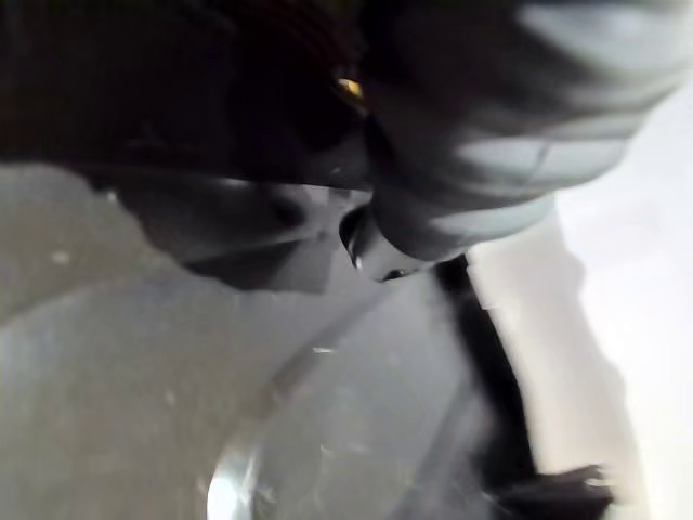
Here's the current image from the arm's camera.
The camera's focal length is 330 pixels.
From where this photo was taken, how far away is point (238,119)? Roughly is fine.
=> 13 cm
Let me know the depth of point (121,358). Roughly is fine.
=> 9 cm
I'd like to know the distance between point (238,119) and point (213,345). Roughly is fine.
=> 9 cm
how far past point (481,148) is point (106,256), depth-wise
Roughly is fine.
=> 3 cm
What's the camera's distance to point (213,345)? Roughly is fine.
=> 12 cm
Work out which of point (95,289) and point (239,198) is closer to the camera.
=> Point (95,289)
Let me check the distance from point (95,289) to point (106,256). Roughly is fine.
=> 1 cm
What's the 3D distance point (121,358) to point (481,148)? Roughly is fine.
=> 11 cm
